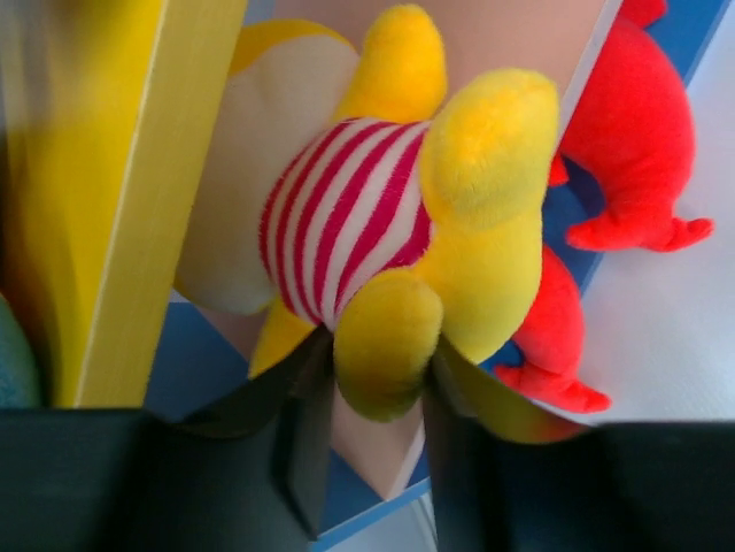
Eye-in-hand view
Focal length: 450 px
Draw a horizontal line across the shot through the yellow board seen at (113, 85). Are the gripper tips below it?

Yes.

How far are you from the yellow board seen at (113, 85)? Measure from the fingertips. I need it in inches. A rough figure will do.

4 inches.

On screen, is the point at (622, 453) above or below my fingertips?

Below.

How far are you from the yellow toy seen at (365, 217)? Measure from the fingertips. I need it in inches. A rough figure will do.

2 inches.

